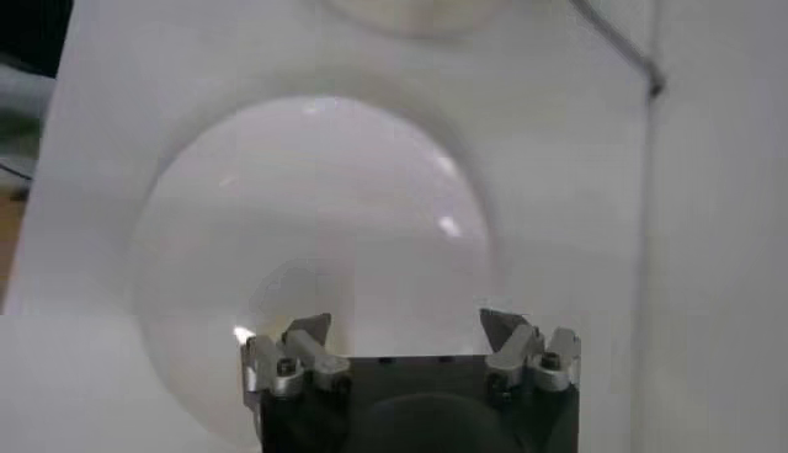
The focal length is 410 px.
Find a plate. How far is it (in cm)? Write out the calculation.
Pixel: (313, 216)
Endpoints: (141, 325), (468, 184)
Size in the image = √((468 − 141)² + (325 − 184)²) = 356 px
Physical size ≈ 31.2 cm
Distance = focal length × physical size ÷ size in the image = 410 × 31.2 ÷ 356 = 35.9 cm
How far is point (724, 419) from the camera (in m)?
0.345
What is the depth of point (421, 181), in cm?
39.4
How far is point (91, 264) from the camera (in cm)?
34.8
